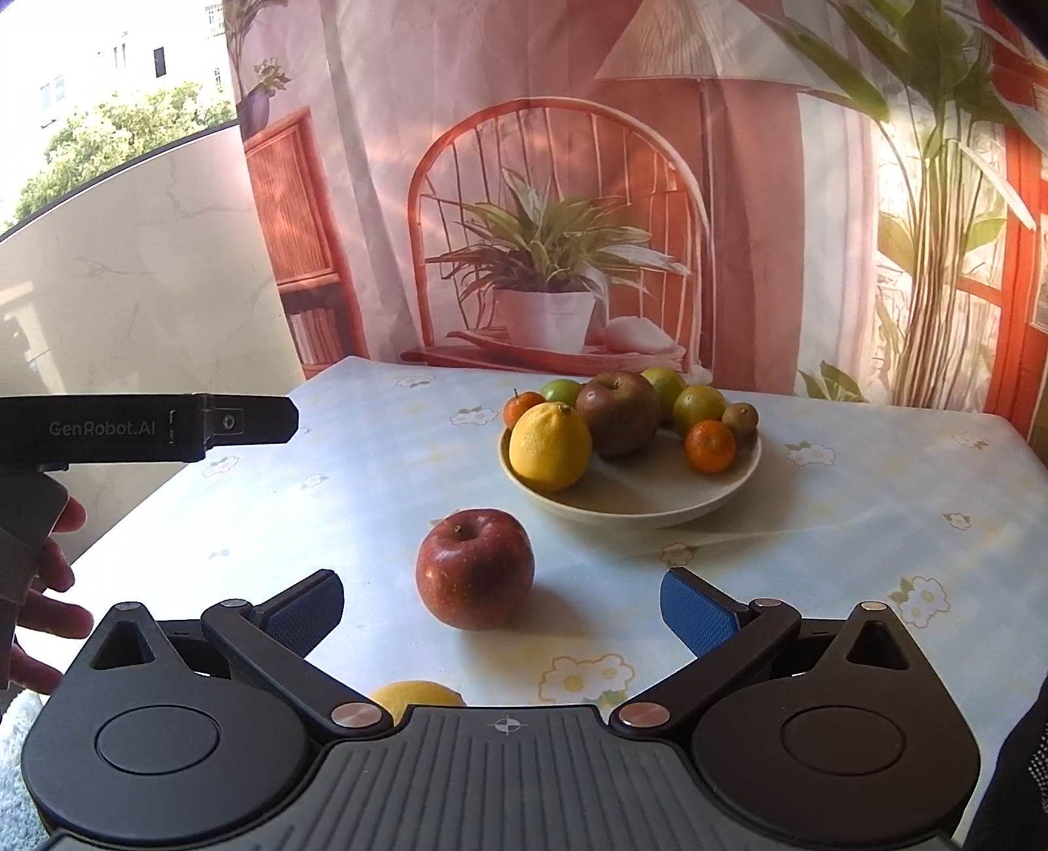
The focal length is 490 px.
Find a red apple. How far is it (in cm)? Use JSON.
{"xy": [475, 568], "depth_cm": 22.4}
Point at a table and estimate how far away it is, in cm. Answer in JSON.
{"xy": [852, 511], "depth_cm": 27.4}
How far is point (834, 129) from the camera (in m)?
0.336
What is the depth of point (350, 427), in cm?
49.5
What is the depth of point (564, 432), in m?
0.309
